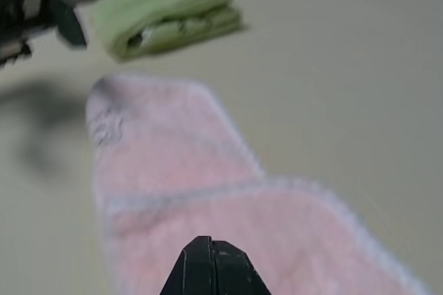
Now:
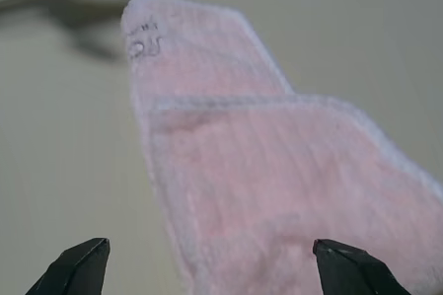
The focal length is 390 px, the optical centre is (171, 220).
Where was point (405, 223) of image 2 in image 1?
out of view
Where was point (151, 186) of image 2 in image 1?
[109, 294]
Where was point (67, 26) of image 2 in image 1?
[37, 114]
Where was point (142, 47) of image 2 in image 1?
[105, 134]
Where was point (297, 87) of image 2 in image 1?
[267, 161]
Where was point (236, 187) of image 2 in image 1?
out of view
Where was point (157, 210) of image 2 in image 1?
out of view
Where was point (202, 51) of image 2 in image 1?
[166, 133]
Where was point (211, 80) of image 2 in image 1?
[174, 165]
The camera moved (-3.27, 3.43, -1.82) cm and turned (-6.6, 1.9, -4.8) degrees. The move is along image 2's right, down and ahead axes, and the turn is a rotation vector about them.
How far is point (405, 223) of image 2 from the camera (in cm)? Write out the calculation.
Same point in image 1: out of view, so can't triangulate
Depth by eye ~ 18.7 cm
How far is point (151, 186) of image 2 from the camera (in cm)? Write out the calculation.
Same point in image 1: (109, 294)
Lens distortion: small
With the camera's turn undone = (109, 294) rotated by (6.6, -1.9, 4.8) degrees = (93, 243)
Parallax in x = 93 - 151 = -58 px
Pixels from centre = 93 - 171 = -78 px
Depth = (focal length * move right - pixels from centre * move ahead) / parallax = (390 * (-3.27) - (-78) * (-1.82)) / (-58) = (-1275.3 - 141.96) / (-58) = -1417.26 / (-58) = 24.4 cm
